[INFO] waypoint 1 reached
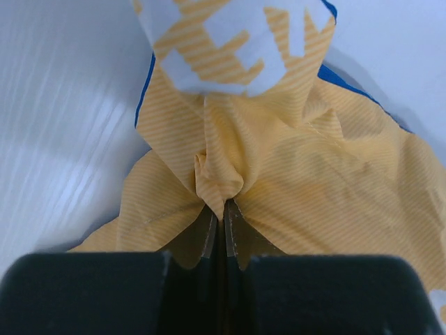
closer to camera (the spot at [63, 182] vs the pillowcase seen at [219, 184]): The pillowcase seen at [219, 184].
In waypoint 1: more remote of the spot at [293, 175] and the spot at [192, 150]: The spot at [293, 175].
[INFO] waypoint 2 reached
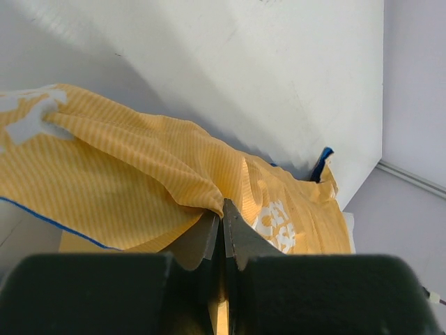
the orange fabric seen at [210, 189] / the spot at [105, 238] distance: 0.057 metres.
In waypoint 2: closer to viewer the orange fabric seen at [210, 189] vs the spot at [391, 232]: The orange fabric seen at [210, 189].
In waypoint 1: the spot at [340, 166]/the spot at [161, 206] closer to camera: The spot at [161, 206].
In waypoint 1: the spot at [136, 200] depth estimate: 0.149 metres.
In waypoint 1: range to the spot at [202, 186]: 0.132 metres.
